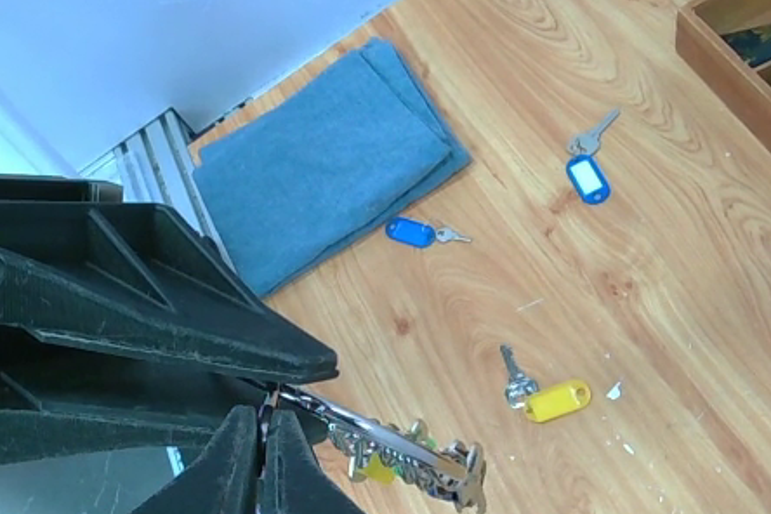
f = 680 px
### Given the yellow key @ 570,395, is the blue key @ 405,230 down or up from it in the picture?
up

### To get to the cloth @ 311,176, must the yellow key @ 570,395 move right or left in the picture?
left

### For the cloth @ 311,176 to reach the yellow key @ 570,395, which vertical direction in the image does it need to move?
down

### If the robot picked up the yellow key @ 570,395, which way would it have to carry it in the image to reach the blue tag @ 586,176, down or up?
up

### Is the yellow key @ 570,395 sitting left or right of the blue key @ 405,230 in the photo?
right

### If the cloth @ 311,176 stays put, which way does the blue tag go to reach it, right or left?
left

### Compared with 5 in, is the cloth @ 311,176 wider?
yep

